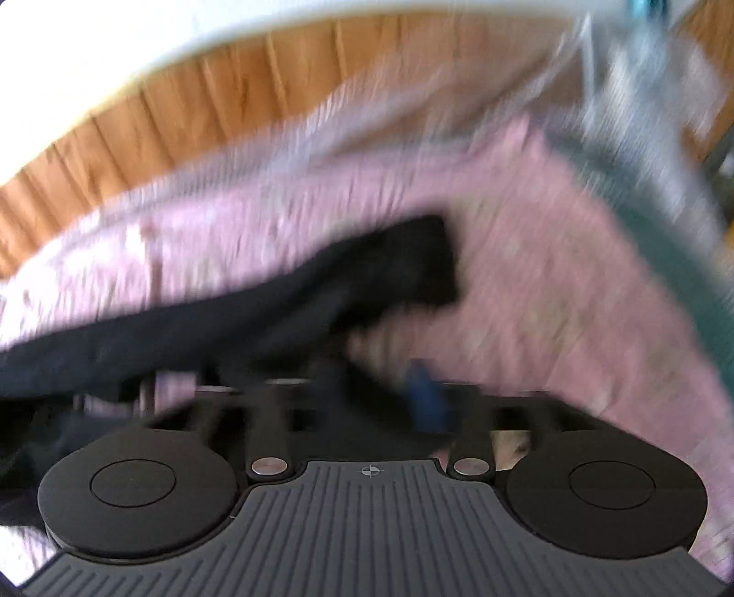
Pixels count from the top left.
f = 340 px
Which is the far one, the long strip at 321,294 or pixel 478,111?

Pixel 478,111.

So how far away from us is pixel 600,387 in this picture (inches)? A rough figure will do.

10 inches.

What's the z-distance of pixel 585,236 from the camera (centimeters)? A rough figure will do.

35 centimeters.

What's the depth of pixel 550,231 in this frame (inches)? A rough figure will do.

14 inches.

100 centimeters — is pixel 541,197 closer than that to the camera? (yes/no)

Yes.

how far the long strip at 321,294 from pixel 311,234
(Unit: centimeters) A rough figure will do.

11 centimeters.

